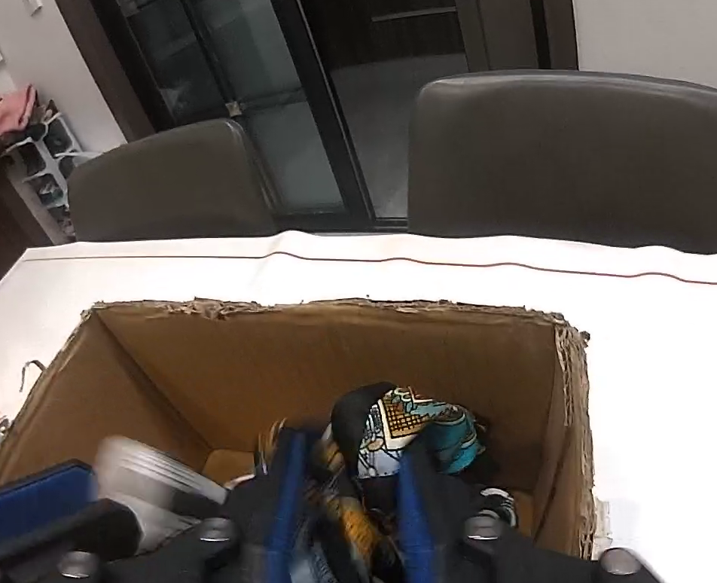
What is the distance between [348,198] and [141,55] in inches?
37.21

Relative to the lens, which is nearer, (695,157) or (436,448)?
(436,448)

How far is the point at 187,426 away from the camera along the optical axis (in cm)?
28.5

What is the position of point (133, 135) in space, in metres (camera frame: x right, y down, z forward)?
(-0.864, -0.616, 1.584)

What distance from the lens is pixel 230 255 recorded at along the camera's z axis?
1.605 ft

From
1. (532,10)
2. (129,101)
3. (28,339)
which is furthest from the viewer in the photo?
(129,101)

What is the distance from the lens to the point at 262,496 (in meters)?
0.086

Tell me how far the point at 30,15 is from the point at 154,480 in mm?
1964

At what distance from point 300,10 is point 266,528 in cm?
137.3

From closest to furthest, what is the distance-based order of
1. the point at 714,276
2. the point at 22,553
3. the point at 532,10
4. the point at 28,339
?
1. the point at 22,553
2. the point at 714,276
3. the point at 28,339
4. the point at 532,10

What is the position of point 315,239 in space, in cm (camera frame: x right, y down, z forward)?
(-4.3, -5.3, 46.6)

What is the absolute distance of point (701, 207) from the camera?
34.5cm

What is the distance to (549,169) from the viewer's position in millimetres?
405

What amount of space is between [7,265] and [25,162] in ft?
1.523

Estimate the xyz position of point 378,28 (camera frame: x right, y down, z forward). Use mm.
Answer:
(145, -1798, 2805)

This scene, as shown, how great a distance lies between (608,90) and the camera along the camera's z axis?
0.358 m

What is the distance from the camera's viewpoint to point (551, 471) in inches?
6.01

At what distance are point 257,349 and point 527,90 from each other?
0.354 metres

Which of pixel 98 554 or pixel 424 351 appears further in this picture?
pixel 424 351

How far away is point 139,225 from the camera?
23.64 inches

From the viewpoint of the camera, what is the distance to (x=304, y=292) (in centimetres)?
41.4

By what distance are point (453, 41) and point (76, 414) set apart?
312.8 centimetres

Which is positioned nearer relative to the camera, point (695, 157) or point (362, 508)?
point (362, 508)
